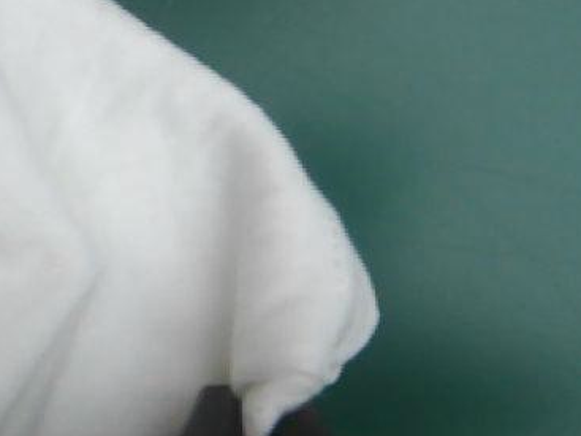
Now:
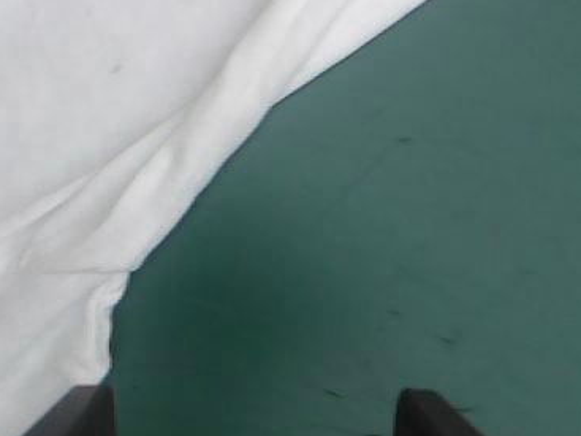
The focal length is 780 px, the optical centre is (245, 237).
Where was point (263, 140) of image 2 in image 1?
out of view
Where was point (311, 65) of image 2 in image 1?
out of view
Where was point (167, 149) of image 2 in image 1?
out of view
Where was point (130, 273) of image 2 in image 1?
out of view
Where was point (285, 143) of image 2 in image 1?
out of view
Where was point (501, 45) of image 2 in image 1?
out of view
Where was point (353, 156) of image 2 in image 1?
out of view
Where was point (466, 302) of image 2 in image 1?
out of view
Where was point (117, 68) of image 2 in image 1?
out of view
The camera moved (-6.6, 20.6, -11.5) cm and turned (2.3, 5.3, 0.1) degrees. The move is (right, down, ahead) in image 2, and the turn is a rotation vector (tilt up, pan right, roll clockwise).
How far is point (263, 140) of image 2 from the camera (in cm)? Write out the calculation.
In image 1: out of view, so can't triangulate
Depth by eye ≈ 25.7 cm
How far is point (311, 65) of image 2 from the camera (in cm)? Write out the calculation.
In image 1: out of view, so can't triangulate
Depth by eye ≈ 25.6 cm
